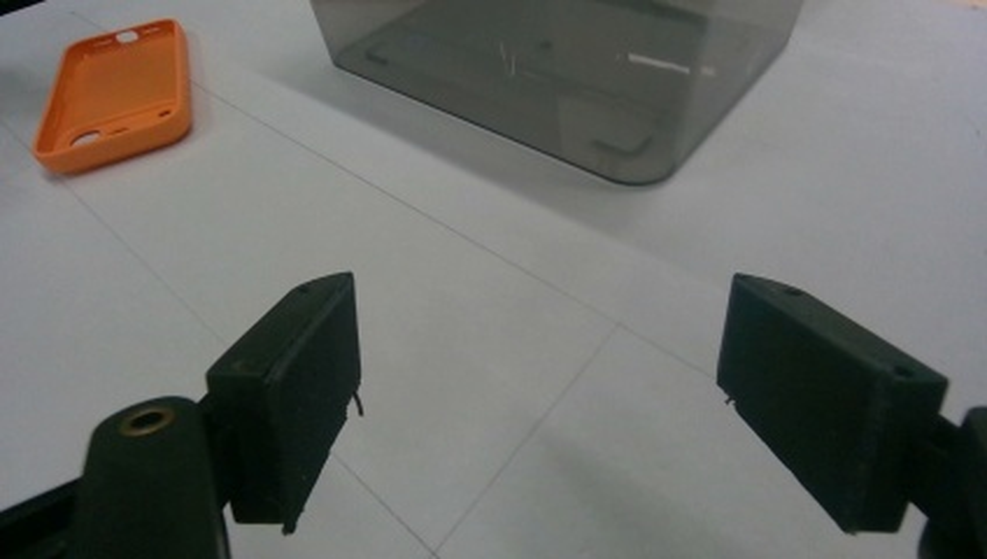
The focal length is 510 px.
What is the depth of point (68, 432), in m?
0.172
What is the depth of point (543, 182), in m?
0.226
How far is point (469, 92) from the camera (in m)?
0.243
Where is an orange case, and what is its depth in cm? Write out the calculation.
Location: (117, 112)
Edge pixels: (45, 115), (187, 78)
Span in the image = sqrt((187 - 45)^2 + (115 - 78)^2) = 147 px
Actual span: about 8.2 cm
Distance = focal length * actual span / span in the image = 510 * 8.2 / 147 = 28.4 cm
